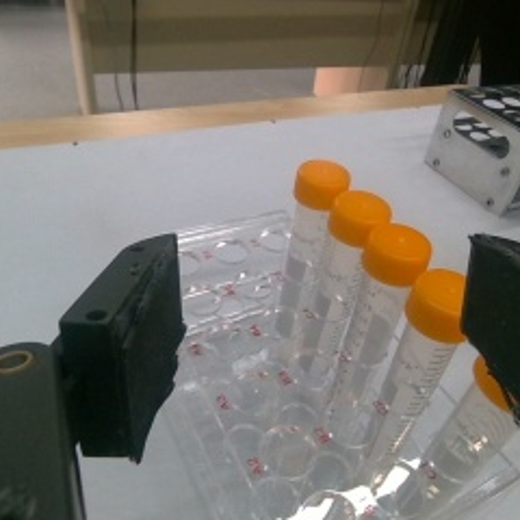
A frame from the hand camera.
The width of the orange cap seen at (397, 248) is 19 millimeters.
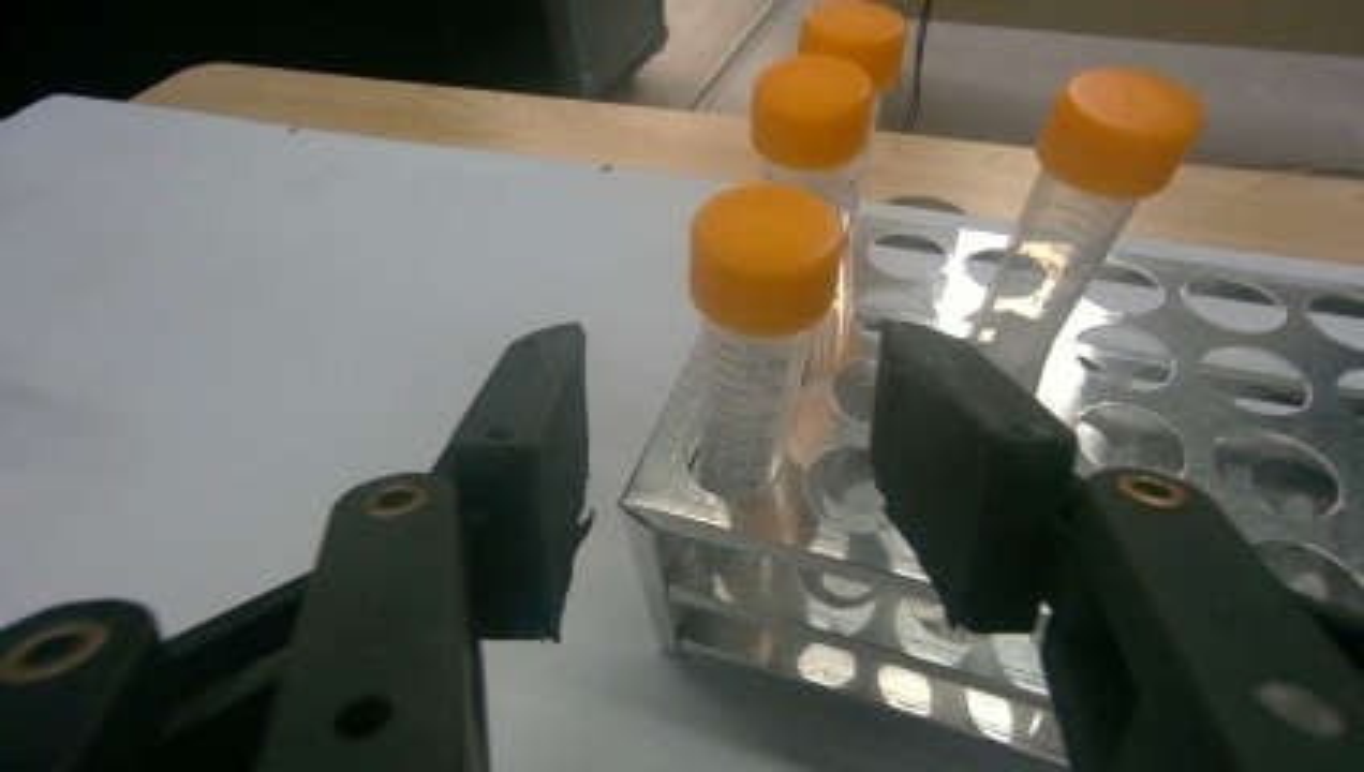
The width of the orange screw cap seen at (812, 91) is 20 millimeters.
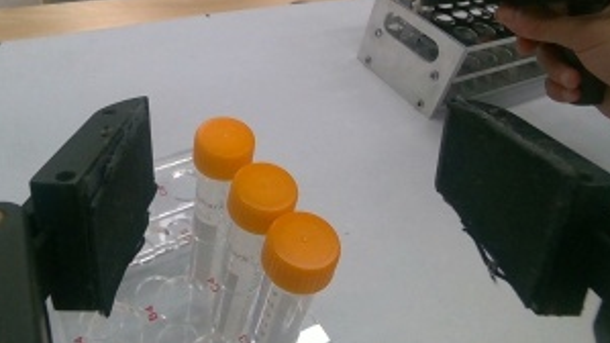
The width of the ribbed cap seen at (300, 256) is 19 millimeters.
